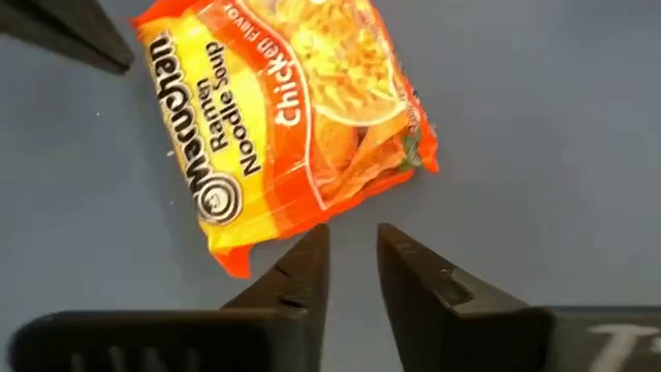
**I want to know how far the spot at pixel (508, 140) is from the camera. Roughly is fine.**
approx. 6 inches

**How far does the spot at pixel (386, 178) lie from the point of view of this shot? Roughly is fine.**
approx. 6 inches

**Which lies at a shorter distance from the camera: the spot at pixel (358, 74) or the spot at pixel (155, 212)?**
the spot at pixel (358, 74)

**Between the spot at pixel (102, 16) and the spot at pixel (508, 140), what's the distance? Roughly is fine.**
approx. 8 inches

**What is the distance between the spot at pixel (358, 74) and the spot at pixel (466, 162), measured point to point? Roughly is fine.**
approx. 3 inches

